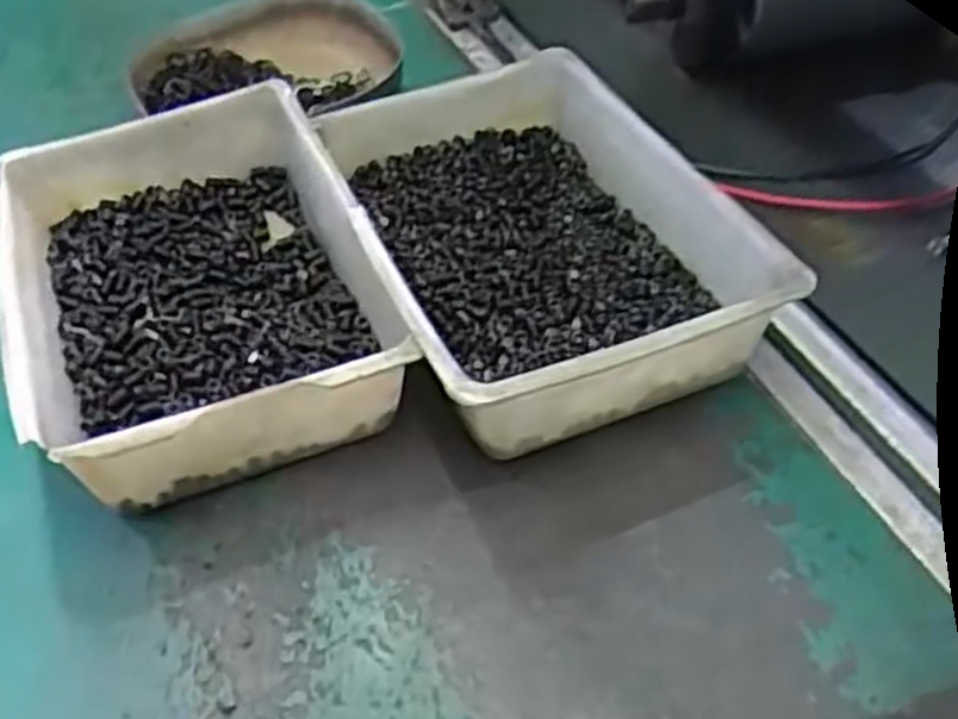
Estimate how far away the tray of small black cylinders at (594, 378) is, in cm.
38.9
